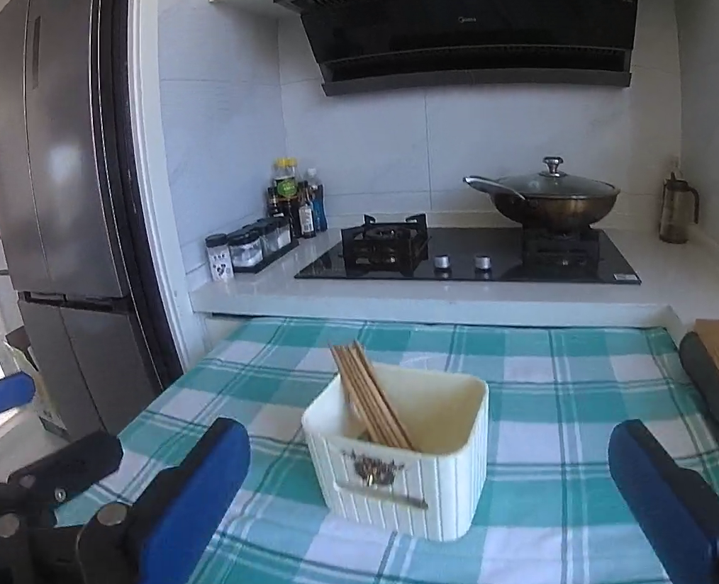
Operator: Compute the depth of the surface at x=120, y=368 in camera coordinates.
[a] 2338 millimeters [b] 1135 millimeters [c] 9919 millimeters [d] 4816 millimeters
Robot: [b] 1135 millimeters
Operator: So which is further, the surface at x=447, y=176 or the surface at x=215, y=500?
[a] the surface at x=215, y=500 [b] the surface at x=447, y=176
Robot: [b] the surface at x=447, y=176
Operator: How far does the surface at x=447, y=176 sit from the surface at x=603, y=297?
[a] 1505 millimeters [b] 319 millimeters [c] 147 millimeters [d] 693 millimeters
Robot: [d] 693 millimeters
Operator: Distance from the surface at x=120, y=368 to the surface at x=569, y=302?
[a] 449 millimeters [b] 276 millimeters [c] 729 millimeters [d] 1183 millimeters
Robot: [d] 1183 millimeters
